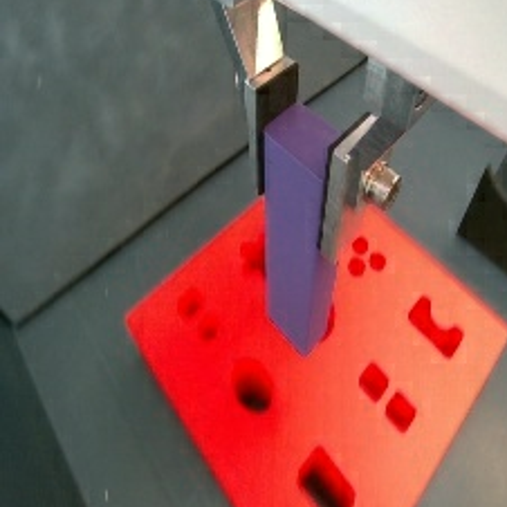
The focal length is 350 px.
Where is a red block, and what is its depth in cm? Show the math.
Location: (328, 454)
Edge pixels: (218, 477), (423, 252)
Span in pixels = sqrt((423 - 218)^2 + (477 - 252)^2) = 304 px
Physical span: about 22.6 cm
Distance = focal length * physical span / span in pixels = 350 * 22.6 / 304 = 26.0 cm
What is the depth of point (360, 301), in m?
0.298
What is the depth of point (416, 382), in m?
0.266
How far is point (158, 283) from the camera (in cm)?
36.4
